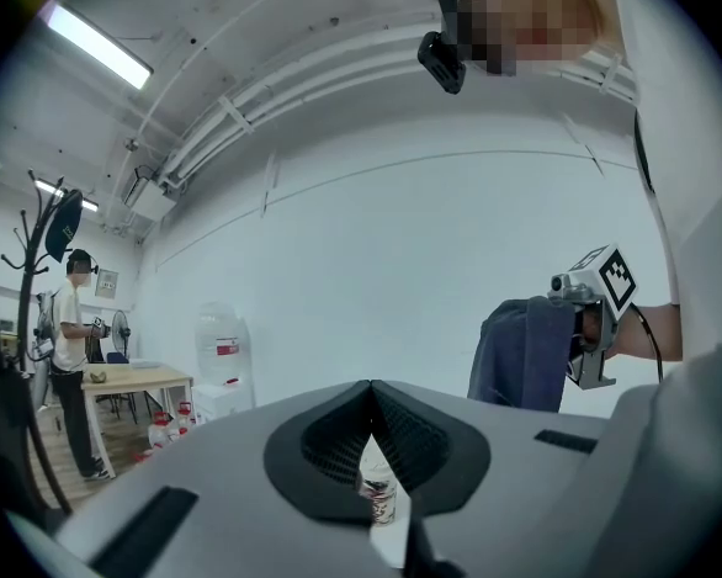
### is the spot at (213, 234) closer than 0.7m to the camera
no

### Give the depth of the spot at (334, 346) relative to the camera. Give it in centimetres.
92.8cm

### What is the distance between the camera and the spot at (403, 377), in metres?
0.793m

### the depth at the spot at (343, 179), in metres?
1.118m

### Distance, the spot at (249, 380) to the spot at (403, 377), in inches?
39.2in

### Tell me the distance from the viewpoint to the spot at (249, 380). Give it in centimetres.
105.9cm

